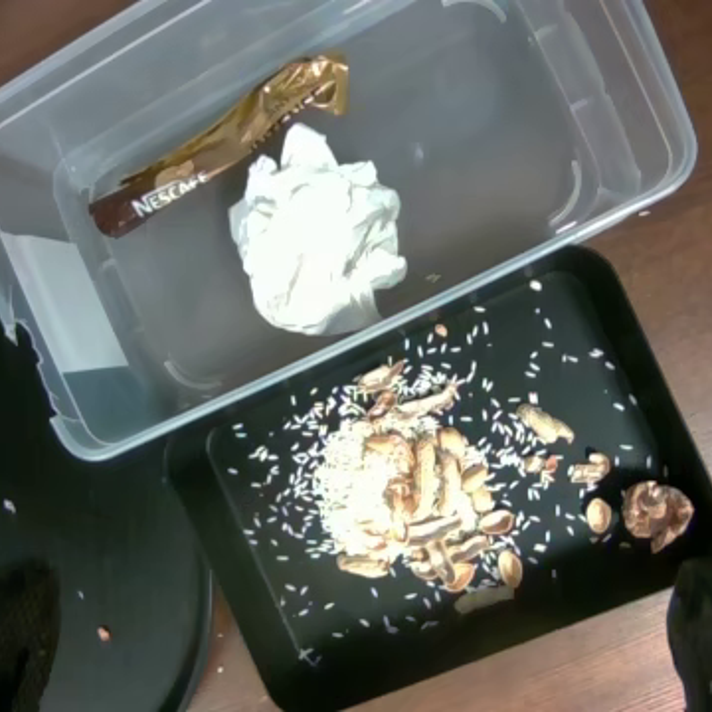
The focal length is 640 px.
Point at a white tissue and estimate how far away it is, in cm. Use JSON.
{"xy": [315, 232], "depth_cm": 34.0}
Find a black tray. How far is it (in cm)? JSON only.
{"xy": [665, 426], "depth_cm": 35.5}
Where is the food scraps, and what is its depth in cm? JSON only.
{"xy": [402, 491], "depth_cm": 38.4}
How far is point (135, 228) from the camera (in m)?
0.399
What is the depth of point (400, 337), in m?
0.386
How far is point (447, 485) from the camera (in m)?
0.381
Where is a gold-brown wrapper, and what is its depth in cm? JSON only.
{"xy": [218, 145], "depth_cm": 37.7}
